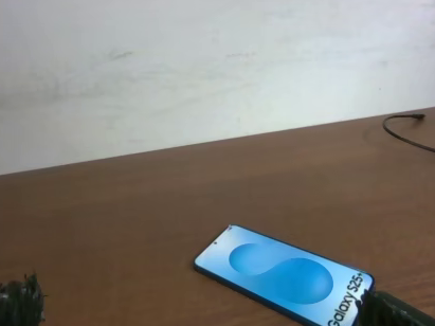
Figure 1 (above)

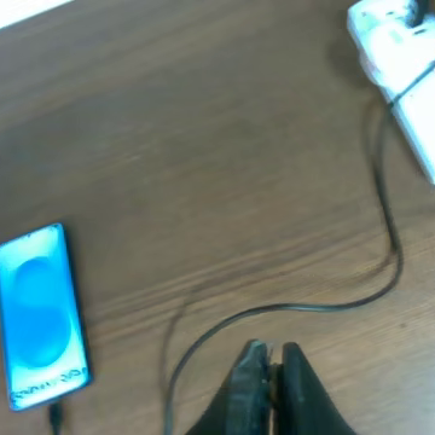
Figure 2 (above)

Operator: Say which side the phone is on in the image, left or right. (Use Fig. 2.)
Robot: left
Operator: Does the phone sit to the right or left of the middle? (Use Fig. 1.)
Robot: right
